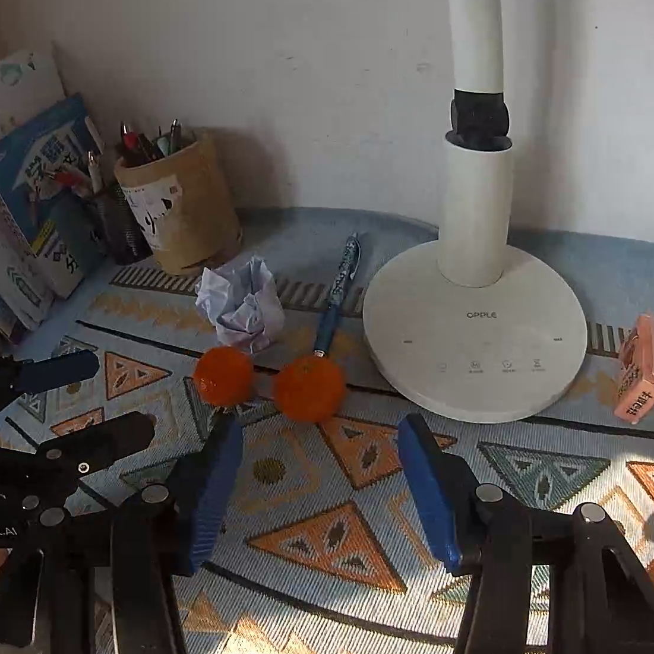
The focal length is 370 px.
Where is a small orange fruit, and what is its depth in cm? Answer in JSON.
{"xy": [224, 372], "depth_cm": 21.4}
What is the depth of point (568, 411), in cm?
17.8
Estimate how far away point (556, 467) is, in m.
0.159
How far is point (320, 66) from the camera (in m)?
0.233
